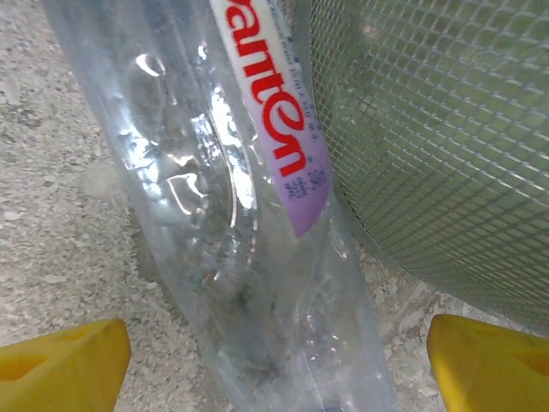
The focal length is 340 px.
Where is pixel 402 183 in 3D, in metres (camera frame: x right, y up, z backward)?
(0.036, 0.007, -0.096)

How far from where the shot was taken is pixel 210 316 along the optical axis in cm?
12.7

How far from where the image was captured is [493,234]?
0.079 metres

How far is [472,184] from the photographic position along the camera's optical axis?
0.246ft

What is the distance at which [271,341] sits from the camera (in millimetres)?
138

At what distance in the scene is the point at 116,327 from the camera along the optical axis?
3.45 inches

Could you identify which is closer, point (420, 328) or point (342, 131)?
point (342, 131)

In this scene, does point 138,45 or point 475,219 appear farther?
point 138,45

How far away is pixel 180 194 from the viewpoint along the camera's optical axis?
0.116m

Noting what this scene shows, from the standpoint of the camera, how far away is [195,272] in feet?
0.402

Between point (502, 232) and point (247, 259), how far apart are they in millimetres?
83

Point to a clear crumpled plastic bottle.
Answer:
[240, 215]

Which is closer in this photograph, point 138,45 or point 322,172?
point 138,45

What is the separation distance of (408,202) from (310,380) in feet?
0.313

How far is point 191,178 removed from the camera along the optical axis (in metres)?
0.117

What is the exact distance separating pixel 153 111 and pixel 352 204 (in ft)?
0.259

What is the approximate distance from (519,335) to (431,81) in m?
0.061

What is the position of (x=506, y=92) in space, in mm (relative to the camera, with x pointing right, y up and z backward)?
(41, 20, -59)
